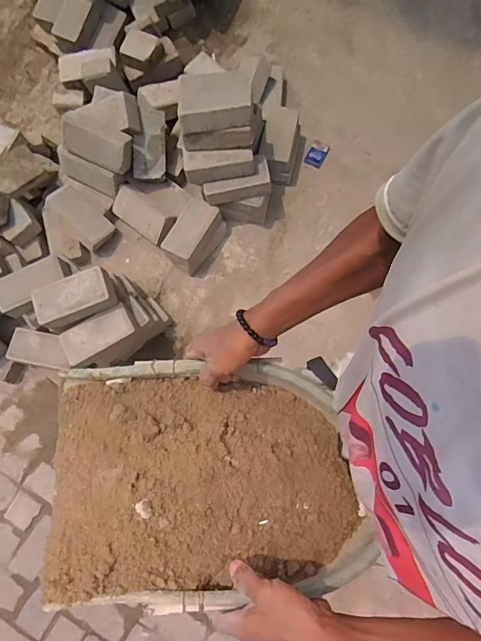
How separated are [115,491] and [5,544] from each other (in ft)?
3.459

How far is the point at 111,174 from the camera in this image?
139.8 cm

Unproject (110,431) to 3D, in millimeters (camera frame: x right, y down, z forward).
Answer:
(-161, 139, 540)

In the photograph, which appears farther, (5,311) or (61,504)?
(5,311)

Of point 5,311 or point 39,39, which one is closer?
point 5,311

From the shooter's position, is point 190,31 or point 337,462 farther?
point 190,31

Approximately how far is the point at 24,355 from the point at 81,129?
0.680 m

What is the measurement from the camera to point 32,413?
4.571 feet

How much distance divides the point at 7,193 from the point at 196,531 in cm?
125.9

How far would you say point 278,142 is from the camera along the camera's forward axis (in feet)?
4.955

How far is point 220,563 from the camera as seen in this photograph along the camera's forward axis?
1.580 ft

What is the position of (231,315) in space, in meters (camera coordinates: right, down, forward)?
(-0.028, -0.011, 1.421)

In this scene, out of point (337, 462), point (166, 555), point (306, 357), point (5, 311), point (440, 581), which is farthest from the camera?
point (306, 357)

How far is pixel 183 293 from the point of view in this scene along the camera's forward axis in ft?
4.746

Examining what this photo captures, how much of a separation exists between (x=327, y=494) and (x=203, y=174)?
104.1cm

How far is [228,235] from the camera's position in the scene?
1.453 meters

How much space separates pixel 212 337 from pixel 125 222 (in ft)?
3.529

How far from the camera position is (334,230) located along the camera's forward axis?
4.780ft

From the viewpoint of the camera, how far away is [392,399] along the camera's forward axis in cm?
28.9

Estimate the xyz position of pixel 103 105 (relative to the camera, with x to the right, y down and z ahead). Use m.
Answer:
(-0.386, -0.602, 1.309)

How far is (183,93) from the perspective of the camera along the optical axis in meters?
1.314

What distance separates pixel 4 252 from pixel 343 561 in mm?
1362

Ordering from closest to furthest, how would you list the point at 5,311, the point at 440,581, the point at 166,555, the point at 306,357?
the point at 440,581 → the point at 166,555 → the point at 5,311 → the point at 306,357
